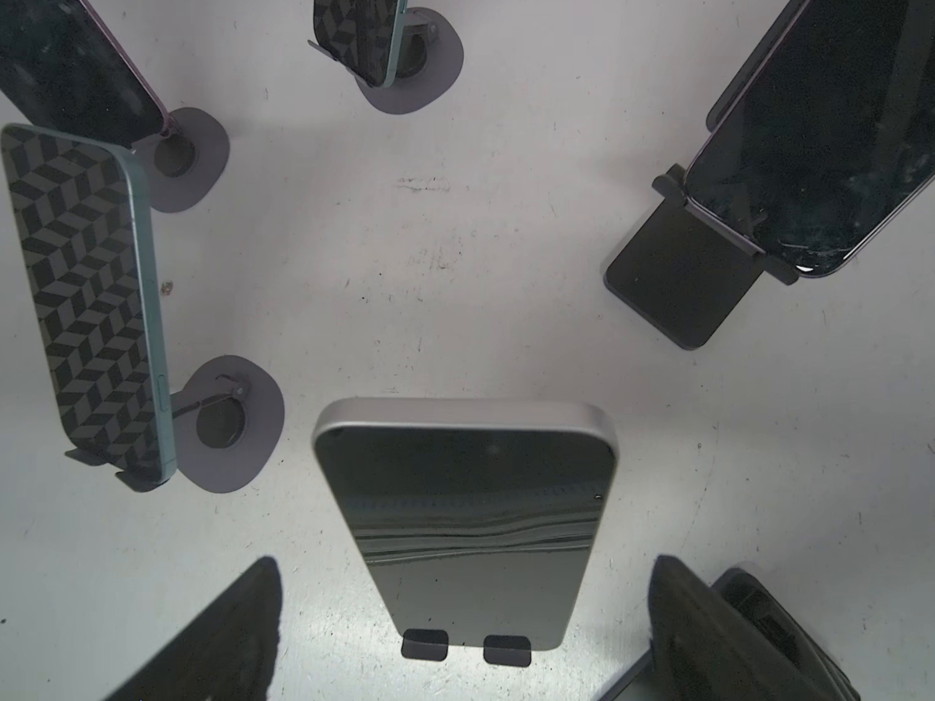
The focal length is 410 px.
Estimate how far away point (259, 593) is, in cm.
8.4
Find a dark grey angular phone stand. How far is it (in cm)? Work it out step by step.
Location: (432, 45)
Endpoints: (372, 105), (451, 25)
Span in the image = sqrt((451 - 372)^2 + (105 - 25)^2) = 112 px
Physical span: about 8.7 cm
Distance from the camera = focal length * physical span / span in the image = 410 * 8.7 / 112 = 31.8 cm
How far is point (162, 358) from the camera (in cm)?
19.7
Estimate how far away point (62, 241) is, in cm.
17.4
